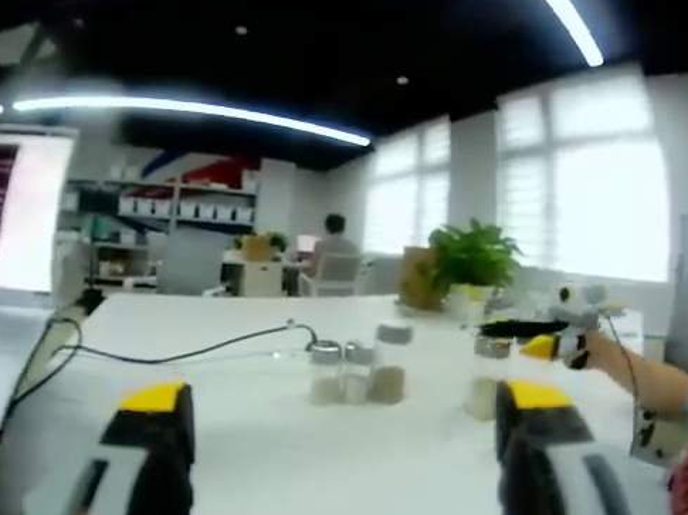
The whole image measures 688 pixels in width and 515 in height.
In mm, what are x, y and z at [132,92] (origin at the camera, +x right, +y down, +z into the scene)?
(-2701, -2093, 2611)

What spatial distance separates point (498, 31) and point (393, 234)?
9.560 feet

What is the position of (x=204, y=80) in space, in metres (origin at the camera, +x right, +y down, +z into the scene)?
(-1.604, -2.038, 2.686)

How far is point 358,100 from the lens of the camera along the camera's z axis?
10.910ft

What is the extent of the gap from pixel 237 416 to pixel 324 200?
558.3 cm

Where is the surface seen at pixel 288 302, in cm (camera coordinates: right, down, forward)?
(-21.3, 17.4, 111.7)

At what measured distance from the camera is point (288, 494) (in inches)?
8.10

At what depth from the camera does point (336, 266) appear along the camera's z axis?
107.81 inches

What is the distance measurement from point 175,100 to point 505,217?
4.117m

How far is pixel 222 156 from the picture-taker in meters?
4.982

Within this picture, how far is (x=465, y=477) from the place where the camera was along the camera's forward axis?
0.230 meters

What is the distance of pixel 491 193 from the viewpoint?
2649 millimetres

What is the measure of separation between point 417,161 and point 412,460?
12.597 ft

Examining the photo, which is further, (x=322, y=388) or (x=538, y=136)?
(x=538, y=136)

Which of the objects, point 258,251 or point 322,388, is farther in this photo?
point 258,251

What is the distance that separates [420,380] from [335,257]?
2241 mm

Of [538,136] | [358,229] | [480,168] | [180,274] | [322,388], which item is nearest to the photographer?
[322,388]

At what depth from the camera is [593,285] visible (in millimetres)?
321

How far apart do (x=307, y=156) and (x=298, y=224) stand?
1384mm

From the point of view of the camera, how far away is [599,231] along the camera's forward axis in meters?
1.662

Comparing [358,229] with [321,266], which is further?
[358,229]

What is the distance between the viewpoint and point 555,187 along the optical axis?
2.030 m

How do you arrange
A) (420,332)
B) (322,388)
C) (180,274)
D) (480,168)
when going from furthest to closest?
(480,168) → (180,274) → (420,332) → (322,388)
